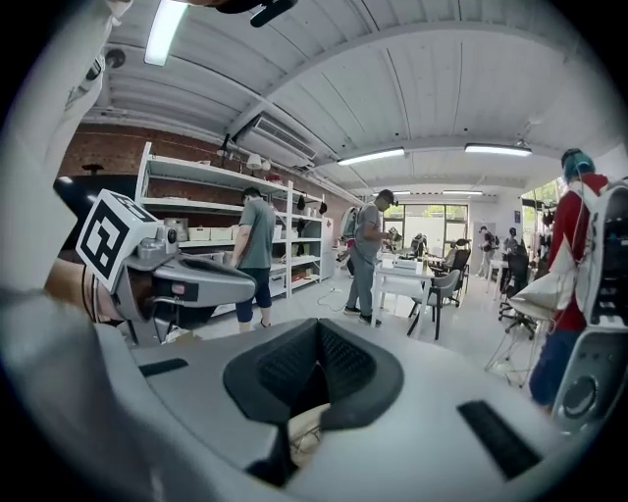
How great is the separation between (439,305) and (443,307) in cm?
121.6

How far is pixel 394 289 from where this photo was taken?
58.87 inches

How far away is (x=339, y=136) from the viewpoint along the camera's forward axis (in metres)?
2.313

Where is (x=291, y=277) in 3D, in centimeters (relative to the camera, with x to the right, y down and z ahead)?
(-55.4, 59.9, 281.2)

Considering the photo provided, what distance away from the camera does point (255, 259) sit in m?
1.208

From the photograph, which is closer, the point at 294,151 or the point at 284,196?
the point at 294,151

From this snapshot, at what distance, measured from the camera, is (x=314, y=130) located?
2172mm

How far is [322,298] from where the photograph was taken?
2537 mm

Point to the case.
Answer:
(302,431)

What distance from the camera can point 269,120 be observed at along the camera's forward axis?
1.705 meters

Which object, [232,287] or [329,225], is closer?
[232,287]

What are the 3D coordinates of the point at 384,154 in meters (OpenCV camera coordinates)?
(1.077, -1.575, 2.152)

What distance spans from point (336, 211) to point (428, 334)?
4.273m

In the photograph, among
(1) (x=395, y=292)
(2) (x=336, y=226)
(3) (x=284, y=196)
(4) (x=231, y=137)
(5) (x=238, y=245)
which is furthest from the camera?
(2) (x=336, y=226)

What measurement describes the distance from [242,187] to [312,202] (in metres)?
1.621

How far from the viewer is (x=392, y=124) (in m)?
1.776

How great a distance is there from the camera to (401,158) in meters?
2.763

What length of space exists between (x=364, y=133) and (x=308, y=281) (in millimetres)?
3010
